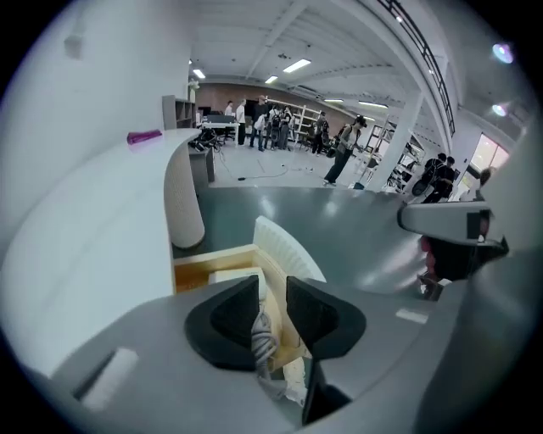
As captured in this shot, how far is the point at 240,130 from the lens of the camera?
152.93 inches

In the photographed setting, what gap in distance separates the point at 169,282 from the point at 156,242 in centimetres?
4.4

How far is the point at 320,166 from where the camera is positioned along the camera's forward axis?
12.492ft

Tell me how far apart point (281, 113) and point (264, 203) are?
419.0cm

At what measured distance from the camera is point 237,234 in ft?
3.524

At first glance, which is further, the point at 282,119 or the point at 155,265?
the point at 282,119

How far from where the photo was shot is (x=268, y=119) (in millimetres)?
3764

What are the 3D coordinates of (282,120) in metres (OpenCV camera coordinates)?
(0.413, -3.333, 3.952)

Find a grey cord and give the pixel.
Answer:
(265, 337)

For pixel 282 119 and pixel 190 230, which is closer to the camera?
pixel 190 230

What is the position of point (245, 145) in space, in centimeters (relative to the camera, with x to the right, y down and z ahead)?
(-92.6, -256.8, 438.3)

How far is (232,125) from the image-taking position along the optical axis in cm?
347.2

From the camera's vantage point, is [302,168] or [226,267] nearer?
[226,267]

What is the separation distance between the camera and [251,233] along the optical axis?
43.62 inches

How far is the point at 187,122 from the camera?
4.325 ft

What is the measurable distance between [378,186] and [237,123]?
4.352m

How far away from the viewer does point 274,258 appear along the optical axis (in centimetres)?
23.8

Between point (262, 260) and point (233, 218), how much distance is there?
101.6 centimetres
